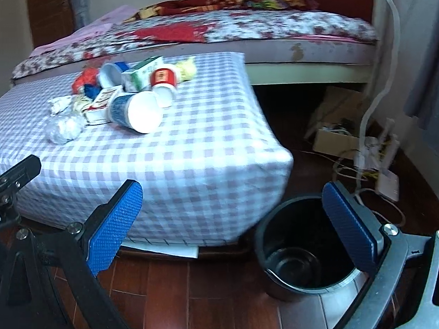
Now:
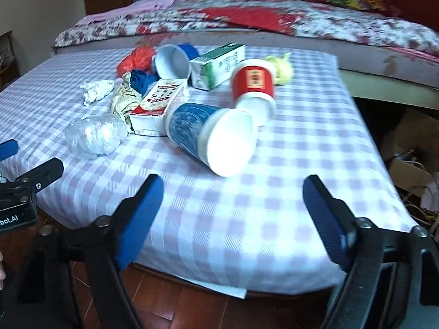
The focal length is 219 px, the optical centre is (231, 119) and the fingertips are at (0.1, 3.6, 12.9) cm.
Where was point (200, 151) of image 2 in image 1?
[126, 117]
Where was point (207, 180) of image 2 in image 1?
[134, 138]
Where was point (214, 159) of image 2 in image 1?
[134, 121]
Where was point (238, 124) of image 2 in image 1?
[146, 100]
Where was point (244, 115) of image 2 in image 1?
[151, 96]
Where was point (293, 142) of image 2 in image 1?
[189, 111]
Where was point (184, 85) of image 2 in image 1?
[119, 89]
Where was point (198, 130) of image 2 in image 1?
[124, 106]
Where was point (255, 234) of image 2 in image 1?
[160, 158]
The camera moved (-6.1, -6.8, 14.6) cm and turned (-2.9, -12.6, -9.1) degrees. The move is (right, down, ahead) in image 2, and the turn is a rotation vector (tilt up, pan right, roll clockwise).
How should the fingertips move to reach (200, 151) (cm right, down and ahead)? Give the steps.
Match in image 1: (126, 117)
Lens distortion: large, but it mostly cancels out here
Corrected for the turn = (126, 117) rotated by (2.9, 12.6, 9.1) degrees = (182, 95)
Shift in y = 95 - 151 = -56 px
Pixels from centre = 95 - 119 = -24 px
Depth = (focal length · move down - pixels from centre · move ahead) / shift = (219 · (-6.8) - (-24) · 14.6) / (-56) = (-1489.2 - (-350.4)) / (-56) = -1138.8 / (-56) = 20.3 cm
Right of the camera = (x - centre x) · depth / focal length = (200 - 231) · 20.3 / 219 = -2.9 cm
Down from the camera = (y - centre y) · depth / focal length = (151 - 119) · 20.3 / 219 = 3.0 cm
From the fingertips = (right, down, depth) - fingertips = (-2.9, 3.0, 20.3) - (0.1, 3.6, 12.9) = (-3.0, -0.6, 7.4) cm
Would the fingertips close on that exact spot? no
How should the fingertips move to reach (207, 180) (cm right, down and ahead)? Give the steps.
Match in image 1: (134, 138)
Lens distortion: small
Corrected for the turn = (134, 138) rotated by (2.9, 12.6, 9.1) degrees = (186, 115)
Shift in y = 115 - 180 = -65 px
Pixels from centre = 115 - 119 = -4 px
Depth = (focal length · move down - pixels from centre · move ahead) / shift = (219 · (-6.8) - (-4) · 14.6) / (-65) = (-1489.2 - (-58.4)) / (-65) = -1430.8 / (-65) = 22.0 cm
Right of the camera ≈ -2.6 cm
Down from the camera ≈ 6.3 cm
From the fingertips = (right, down, depth) - fingertips = (-2.6, 6.3, 22.0) - (0.1, 3.6, 12.9) = (-2.7, 2.7, 9.1) cm
Would the fingertips close on that exact spot? no
